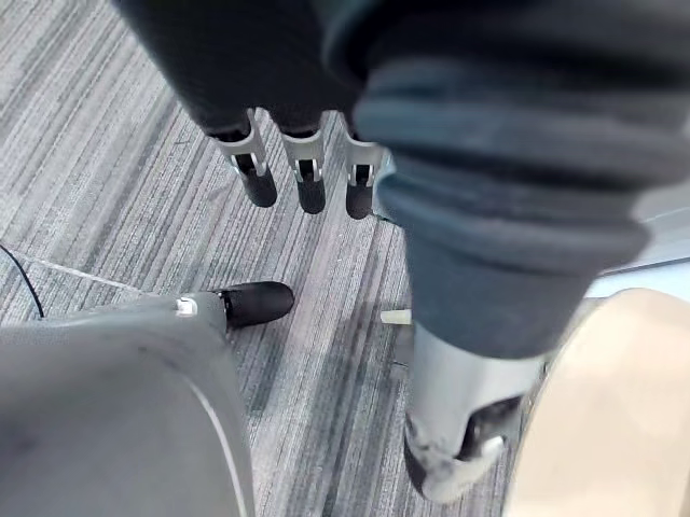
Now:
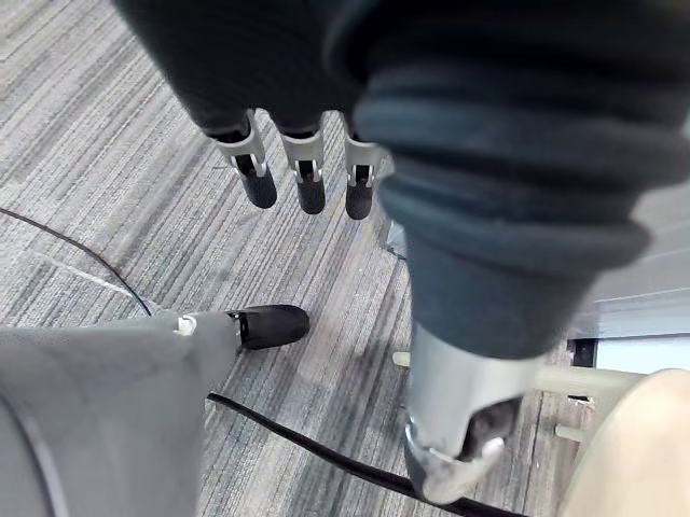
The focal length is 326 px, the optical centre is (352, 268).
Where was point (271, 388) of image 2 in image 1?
[263, 358]
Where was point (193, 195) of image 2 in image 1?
[158, 174]
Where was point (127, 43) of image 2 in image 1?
[68, 19]
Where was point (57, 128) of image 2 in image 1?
[7, 120]
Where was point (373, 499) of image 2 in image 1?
[374, 449]
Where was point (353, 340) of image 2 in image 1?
[340, 305]
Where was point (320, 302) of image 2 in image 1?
[303, 271]
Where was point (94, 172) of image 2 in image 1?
[52, 162]
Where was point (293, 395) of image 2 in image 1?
[287, 363]
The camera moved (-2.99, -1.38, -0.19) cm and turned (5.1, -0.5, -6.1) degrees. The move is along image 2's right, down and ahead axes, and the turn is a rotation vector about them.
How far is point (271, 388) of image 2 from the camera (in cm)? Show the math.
In image 1: (263, 358)
Lens distortion: small
With the camera's turn undone = (263, 358) rotated by (-5.1, 0.5, 6.1) degrees = (253, 380)
Disparity in x = 253 - 271 = -18 px
Pixels from centre = 253 - 352 = -99 px
Depth = (focal length · move right - pixels from centre · move ahead) / disparity = (326 · (-2.99) - (-99) · (-0.19)) / (-18) = (-974.74 - 18.81) / (-18) = -993.55 / (-18) = 55.2 cm
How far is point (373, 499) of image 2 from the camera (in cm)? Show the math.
In image 1: (374, 449)
Lens distortion: small
With the camera's turn undone = (374, 449) rotated by (-5.1, 0.5, 6.1) degrees = (356, 491)
Disparity in x = 356 - 373 = -17 px
Pixels from centre = 356 - 352 = 4 px
Depth = (focal length · move right - pixels from centre · move ahead) / disparity = (326 · (-2.99) - 4 · (-0.19)) / (-17) = (-974.74 - (-0.76)) / (-17) = -973.98 / (-17) = 57.3 cm
